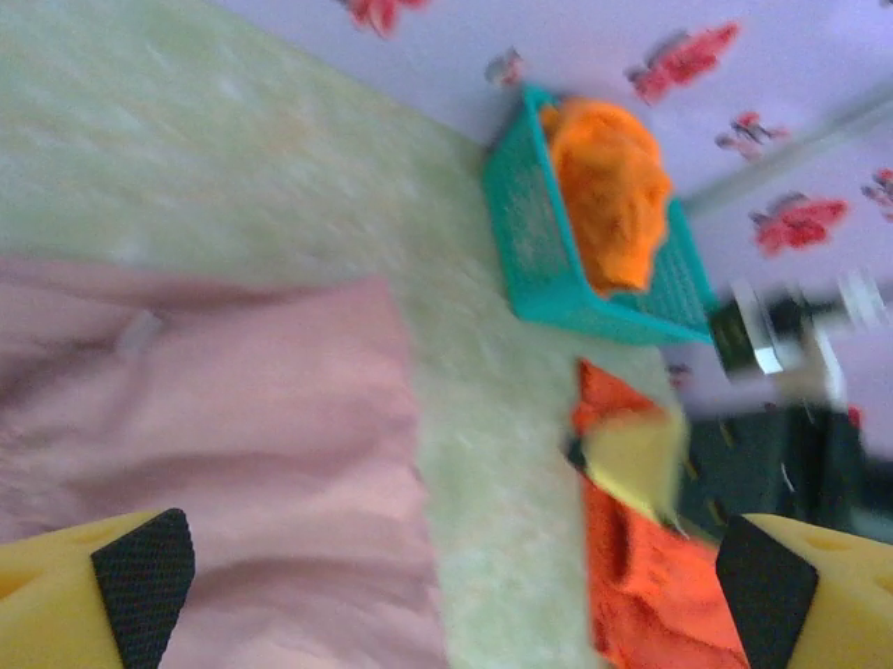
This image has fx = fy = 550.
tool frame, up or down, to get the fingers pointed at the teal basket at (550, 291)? down
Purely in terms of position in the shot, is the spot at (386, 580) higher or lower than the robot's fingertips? lower
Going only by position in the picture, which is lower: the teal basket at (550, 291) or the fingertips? the fingertips
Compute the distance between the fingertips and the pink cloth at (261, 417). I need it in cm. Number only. 23
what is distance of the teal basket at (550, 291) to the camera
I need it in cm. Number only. 52
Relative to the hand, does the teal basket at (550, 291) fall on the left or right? right
